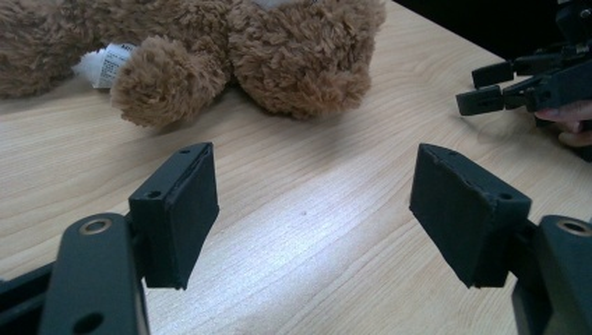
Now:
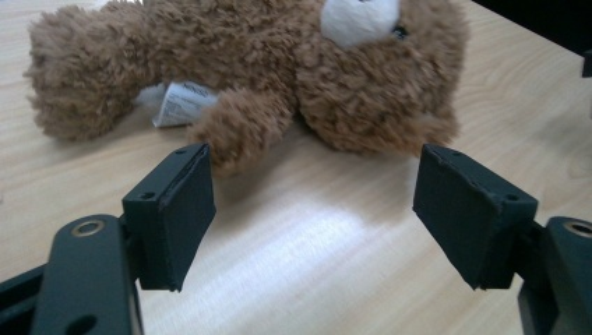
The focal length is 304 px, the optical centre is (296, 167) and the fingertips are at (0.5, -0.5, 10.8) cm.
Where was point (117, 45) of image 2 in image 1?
[55, 3]
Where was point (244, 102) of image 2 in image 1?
[172, 47]
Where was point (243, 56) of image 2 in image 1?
[178, 18]
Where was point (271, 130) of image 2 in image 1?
[200, 79]
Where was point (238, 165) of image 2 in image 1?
[165, 104]
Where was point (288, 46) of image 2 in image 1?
[220, 12]
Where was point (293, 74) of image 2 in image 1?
[226, 38]
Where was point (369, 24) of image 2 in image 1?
out of view
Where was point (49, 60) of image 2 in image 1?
out of view
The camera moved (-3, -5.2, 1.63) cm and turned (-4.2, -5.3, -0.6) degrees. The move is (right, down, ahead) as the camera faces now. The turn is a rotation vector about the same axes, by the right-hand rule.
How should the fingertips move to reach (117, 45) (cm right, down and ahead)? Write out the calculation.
In image 1: (55, 3)
Lens distortion: small
Corrected for the turn = (55, 3) rotated by (4.2, 5.3, 0.6) degrees = (91, -17)
Parallax in y = -17 - 45 = -62 px
Pixels from centre = -17 - 167 = -184 px
Depth = (focal length × move down - pixels from centre × move ahead) / parallax = (304 × (-5.2) - (-184) × 1.63) / (-62) = (-1580.8 - (-299.92)) / (-62) = -1280.88 / (-62) = 20.7 cm
Right of the camera ≈ -12.3 cm
Down from the camera ≈ -8.4 cm
Offset = (right, down, depth) - fingertips = (-12.3, -8.4, 20.7) - (0.5, -0.5, 10.8) = (-12.8, -7.9, 9.9) cm
Between the fingers? no
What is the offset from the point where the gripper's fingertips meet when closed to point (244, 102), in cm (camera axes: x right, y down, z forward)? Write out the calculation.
In image 1: (172, 47)
Lens distortion: small
Corrected for the turn = (172, 47) rotated by (4.2, 5.3, 0.6) degrees = (202, 24)
Parallax in y = 24 - 102 = -78 px
Pixels from centre = 24 - 167 = -143 px
Depth = (focal length × move down - pixels from centre × move ahead) / parallax = (304 × (-5.2) - (-143) × 1.63) / (-78) = (-1580.8 - (-233.09)) / (-78) = -1347.71 / (-78) = 17.3 cm
Right of the camera = (x - centre x) × depth / focal length = (244 - 296) × 17.3 / 304 = -3.0 cm
Down from the camera = (y - centre y) × depth / focal length = (102 - 167) × 17.3 / 304 = -3.7 cm
Offset = (right, down, depth) - fingertips = (-3.0, -3.7, 17.3) - (0.5, -0.5, 10.8) = (-3.5, -3.2, 6.5) cm
Between the fingers? no
